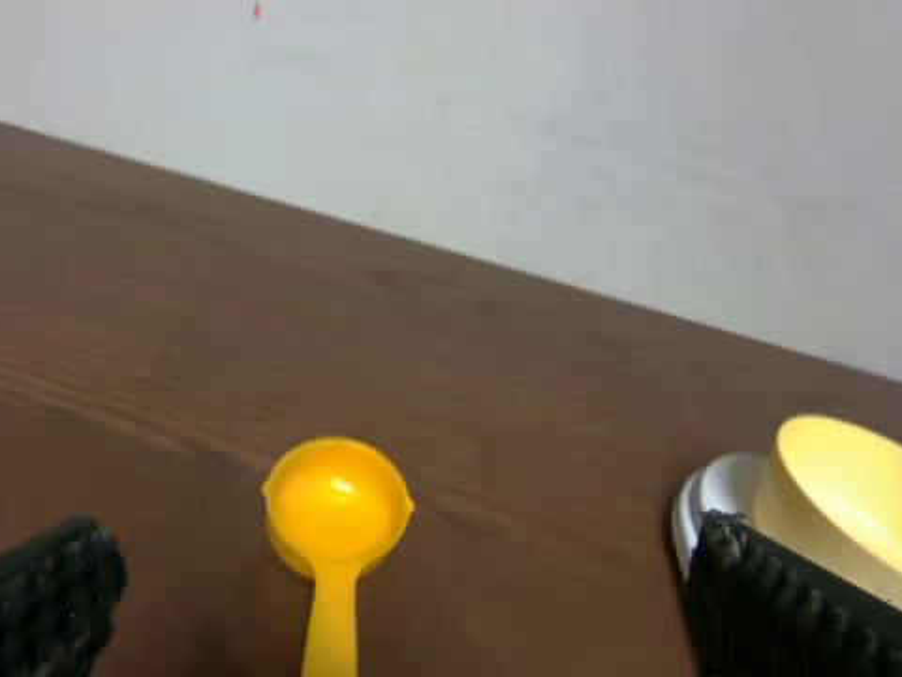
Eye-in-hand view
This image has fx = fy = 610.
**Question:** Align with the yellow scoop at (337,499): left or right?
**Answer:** Left.

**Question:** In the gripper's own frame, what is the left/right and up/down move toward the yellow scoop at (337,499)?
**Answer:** Left 36 mm, down 134 mm.

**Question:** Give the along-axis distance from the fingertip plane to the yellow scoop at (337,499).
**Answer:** Approximately 168 mm.

